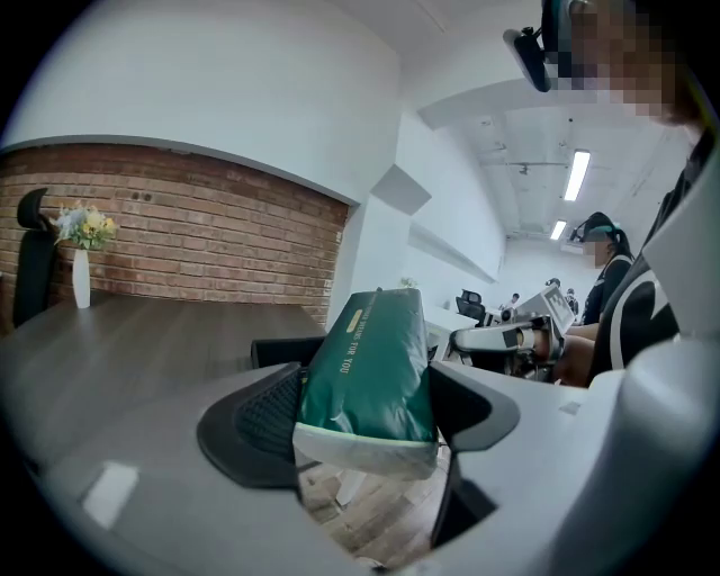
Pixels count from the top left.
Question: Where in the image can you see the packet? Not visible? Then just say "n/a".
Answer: (372,366)

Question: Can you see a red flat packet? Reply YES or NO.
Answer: NO

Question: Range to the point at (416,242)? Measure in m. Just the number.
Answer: 1.53

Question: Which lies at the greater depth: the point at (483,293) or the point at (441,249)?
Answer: point at (483,293)

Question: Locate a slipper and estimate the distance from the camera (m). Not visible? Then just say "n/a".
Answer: n/a

